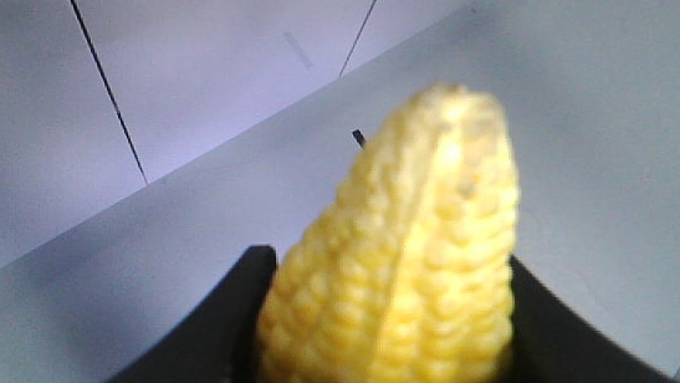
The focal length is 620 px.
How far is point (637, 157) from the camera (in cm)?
146.3
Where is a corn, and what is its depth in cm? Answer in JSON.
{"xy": [385, 327], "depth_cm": 8.5}
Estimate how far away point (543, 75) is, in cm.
148.5
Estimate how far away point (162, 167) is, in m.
1.01
